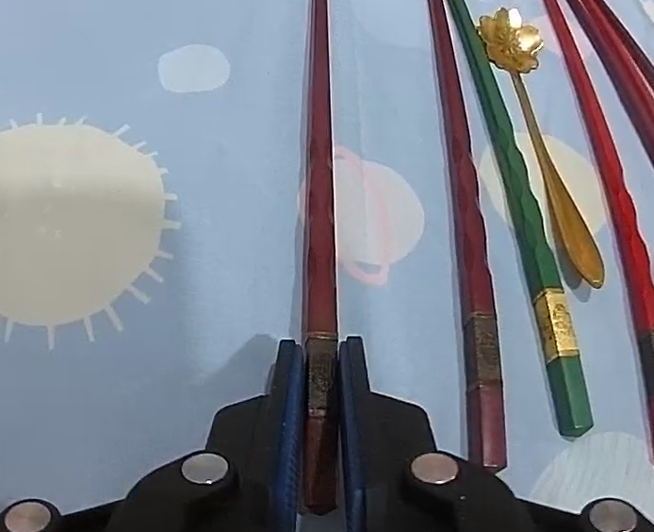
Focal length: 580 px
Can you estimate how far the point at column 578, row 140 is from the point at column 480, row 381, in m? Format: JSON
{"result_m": 0.104}
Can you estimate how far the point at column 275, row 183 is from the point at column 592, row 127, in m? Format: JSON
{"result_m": 0.119}
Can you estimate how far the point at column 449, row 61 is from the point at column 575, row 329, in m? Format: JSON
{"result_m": 0.105}
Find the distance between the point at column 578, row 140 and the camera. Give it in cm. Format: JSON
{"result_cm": 18.9}
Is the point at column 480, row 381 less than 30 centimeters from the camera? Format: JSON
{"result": true}
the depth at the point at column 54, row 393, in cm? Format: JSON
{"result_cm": 11.9}
